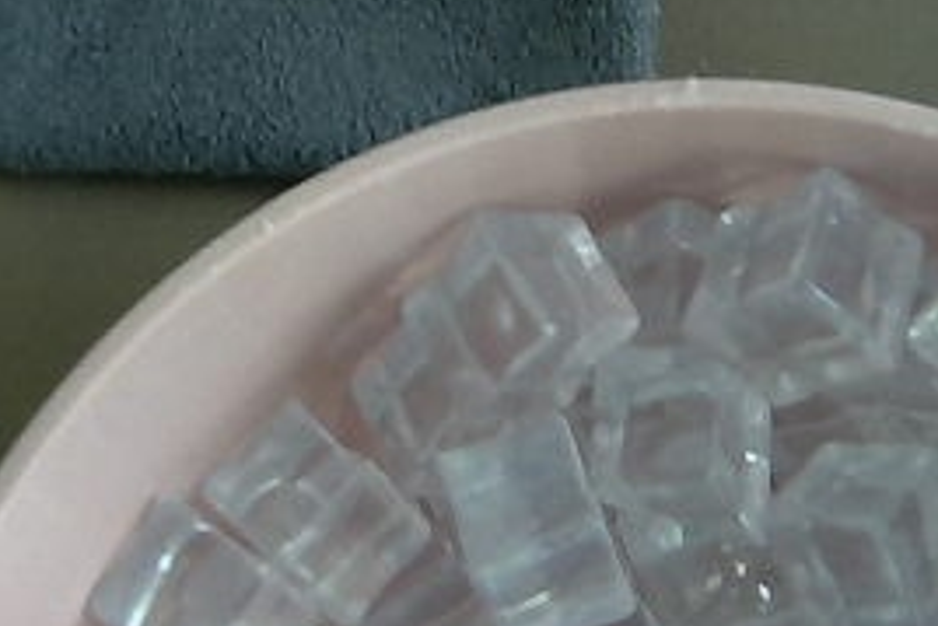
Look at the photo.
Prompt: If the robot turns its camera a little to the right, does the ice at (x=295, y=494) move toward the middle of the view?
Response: no

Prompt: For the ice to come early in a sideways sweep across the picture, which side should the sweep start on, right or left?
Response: left

